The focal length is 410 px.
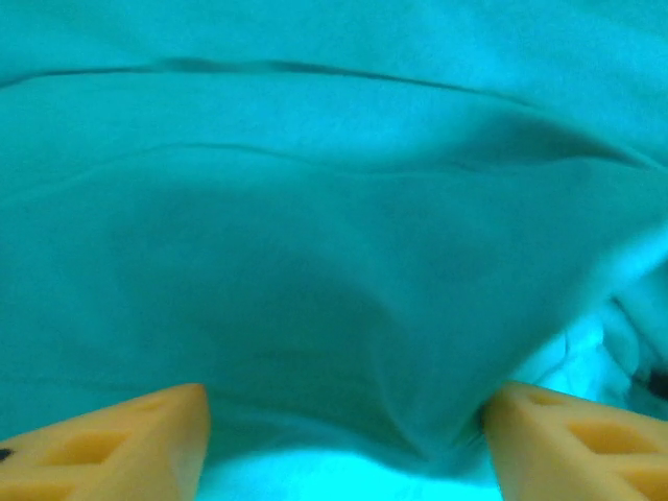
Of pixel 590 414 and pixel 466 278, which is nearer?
pixel 590 414

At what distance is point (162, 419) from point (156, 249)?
0.045 m

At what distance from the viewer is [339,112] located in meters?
0.108

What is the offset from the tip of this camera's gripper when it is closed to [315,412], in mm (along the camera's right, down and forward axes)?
(-7, 6, 8)

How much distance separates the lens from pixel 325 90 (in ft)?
0.357

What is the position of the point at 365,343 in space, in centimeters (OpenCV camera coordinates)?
(0.7, 2.3, 9.9)

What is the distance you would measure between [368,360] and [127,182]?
0.075m

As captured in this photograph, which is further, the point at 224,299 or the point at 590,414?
the point at 224,299

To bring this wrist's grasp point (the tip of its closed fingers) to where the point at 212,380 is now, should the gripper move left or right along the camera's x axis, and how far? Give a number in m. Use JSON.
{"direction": "left", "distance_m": 0.034}

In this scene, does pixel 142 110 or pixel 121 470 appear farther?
pixel 142 110

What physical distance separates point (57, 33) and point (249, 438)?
0.117 m

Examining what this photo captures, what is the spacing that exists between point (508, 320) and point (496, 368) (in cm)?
1.1

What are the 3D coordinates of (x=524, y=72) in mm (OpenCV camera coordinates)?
(51, -49, 111)

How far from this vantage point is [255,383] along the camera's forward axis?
0.102 meters

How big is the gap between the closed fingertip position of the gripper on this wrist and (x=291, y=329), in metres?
0.022

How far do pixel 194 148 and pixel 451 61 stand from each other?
7.2cm

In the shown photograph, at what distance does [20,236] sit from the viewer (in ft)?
0.332

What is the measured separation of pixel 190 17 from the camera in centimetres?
10.9

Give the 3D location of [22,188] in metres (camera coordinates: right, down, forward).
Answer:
(-0.080, -0.016, 0.102)

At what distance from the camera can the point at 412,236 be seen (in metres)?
0.106

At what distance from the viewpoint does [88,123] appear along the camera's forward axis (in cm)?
10.4

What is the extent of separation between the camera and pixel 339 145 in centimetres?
10.7

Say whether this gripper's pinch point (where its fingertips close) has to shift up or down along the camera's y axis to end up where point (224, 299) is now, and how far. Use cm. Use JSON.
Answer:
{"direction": "up", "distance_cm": 2.2}

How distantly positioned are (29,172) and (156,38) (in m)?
0.048

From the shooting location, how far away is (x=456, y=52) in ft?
0.361
